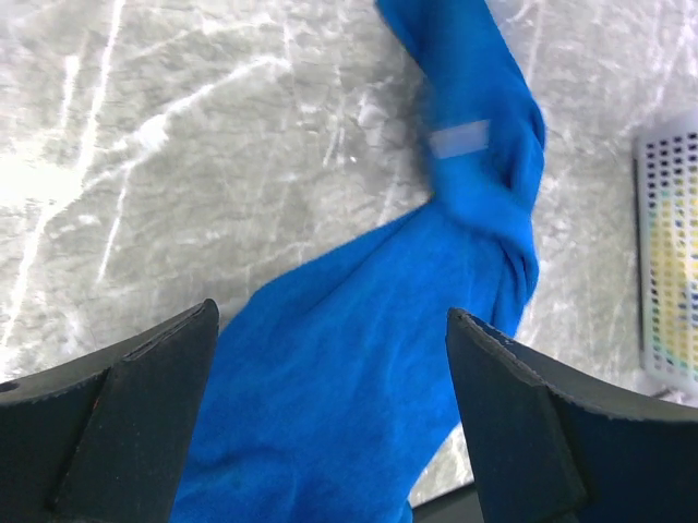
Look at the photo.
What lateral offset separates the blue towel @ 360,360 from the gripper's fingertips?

right by 0.5 inches

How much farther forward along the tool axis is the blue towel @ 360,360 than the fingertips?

1.9 inches

